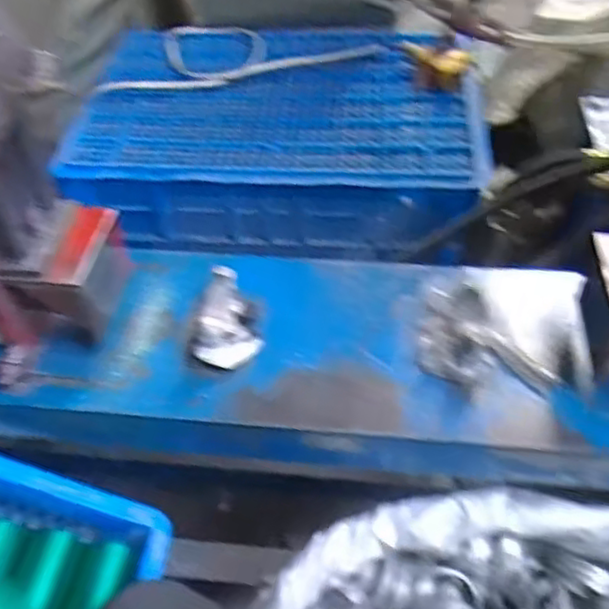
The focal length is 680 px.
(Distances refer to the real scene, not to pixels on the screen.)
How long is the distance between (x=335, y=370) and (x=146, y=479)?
1.830 ft

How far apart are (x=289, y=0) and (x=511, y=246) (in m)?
0.656

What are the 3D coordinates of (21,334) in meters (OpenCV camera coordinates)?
(-0.244, 0.026, 0.589)

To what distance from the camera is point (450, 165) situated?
968 mm

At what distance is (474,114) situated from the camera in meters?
1.030

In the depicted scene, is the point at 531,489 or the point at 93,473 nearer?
the point at 531,489

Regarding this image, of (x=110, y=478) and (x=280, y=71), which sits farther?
(x=280, y=71)

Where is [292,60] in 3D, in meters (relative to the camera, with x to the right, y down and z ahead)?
(-0.020, -0.416, 1.157)

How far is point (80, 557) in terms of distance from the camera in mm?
630

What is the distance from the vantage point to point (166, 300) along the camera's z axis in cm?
64.7

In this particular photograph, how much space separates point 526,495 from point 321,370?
0.209m

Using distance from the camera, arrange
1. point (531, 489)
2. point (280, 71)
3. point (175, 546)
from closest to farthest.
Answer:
1. point (531, 489)
2. point (175, 546)
3. point (280, 71)

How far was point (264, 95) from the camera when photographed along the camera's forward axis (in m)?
1.111

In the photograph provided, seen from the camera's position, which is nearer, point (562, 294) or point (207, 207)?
point (562, 294)

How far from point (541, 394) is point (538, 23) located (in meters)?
1.134

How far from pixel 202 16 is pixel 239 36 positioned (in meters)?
0.092

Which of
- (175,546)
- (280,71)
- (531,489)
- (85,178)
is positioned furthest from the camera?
(280,71)

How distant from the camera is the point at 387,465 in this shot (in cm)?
58.9

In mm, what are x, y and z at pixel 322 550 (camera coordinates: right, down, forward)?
(16, 212, 584)

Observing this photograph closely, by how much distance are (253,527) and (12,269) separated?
625 mm

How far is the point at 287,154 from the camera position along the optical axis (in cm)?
101.4

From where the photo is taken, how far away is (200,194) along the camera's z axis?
3.315ft

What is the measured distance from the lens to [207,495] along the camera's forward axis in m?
1.031
